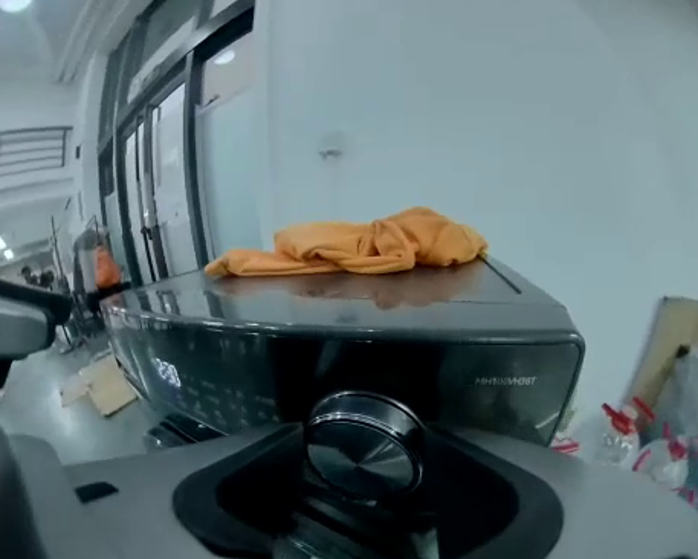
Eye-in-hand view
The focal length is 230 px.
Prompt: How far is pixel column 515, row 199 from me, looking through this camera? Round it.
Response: Approx. 65cm

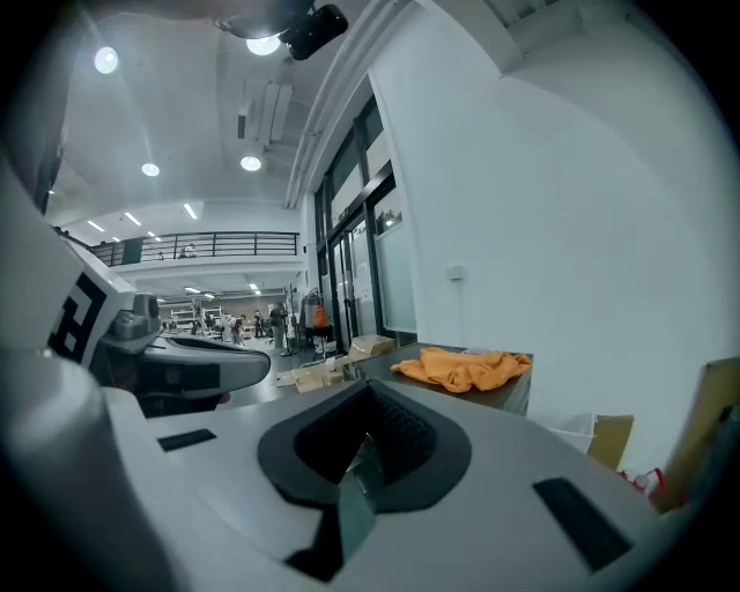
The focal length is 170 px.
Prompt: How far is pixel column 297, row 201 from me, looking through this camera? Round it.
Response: Approx. 441cm

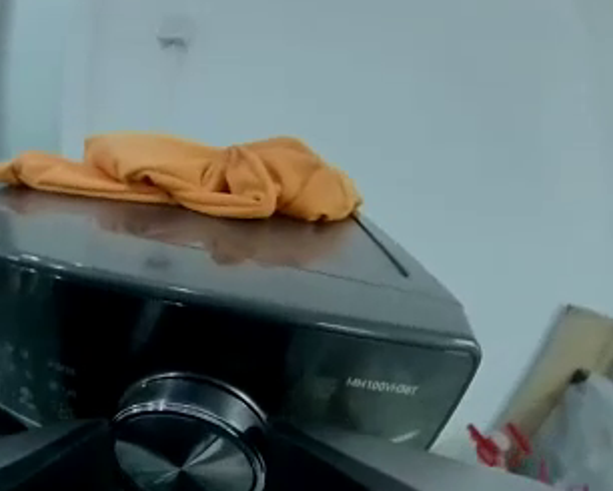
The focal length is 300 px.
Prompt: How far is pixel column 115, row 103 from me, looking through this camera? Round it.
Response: Approx. 76cm

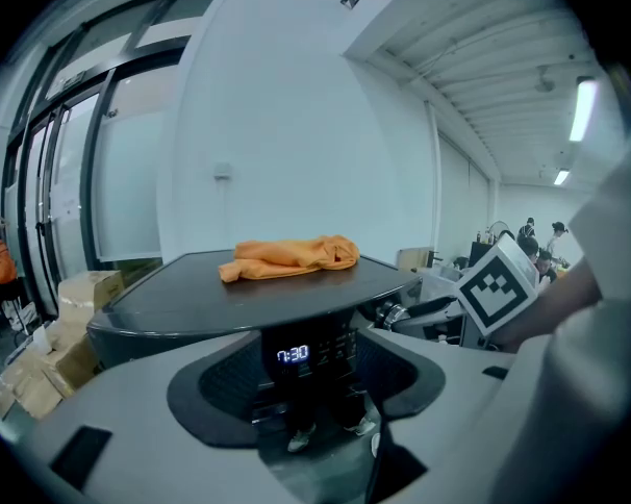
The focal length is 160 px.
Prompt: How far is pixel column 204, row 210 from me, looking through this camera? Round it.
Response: Approx. 73cm

